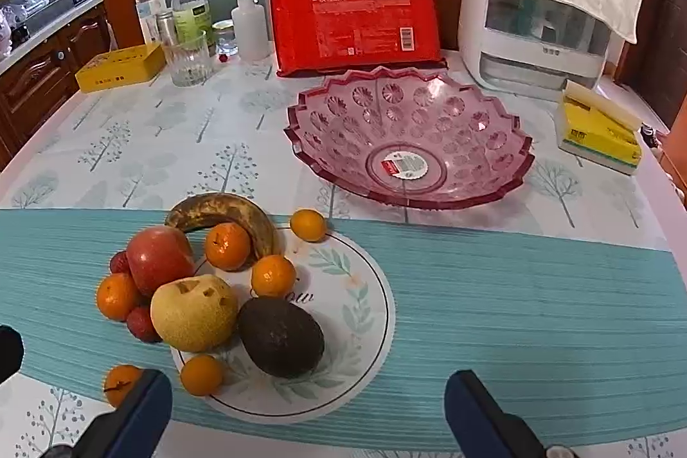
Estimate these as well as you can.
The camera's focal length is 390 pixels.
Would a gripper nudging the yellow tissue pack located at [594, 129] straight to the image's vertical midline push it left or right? Left.
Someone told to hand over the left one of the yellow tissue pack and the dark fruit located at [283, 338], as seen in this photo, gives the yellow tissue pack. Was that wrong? Yes.
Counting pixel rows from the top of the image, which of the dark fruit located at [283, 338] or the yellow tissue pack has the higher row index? The dark fruit.
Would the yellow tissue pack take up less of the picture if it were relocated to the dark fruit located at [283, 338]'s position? No.
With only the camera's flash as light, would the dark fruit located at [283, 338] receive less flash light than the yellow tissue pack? No.
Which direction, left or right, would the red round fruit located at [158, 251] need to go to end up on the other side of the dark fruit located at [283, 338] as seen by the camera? Right.
